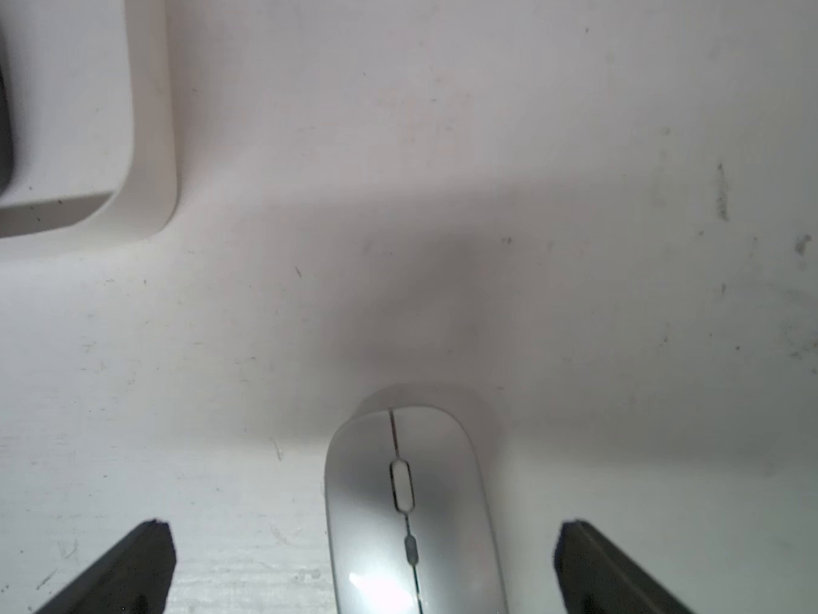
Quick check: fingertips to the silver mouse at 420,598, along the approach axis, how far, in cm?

1.7 cm

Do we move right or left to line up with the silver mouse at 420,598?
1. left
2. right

2

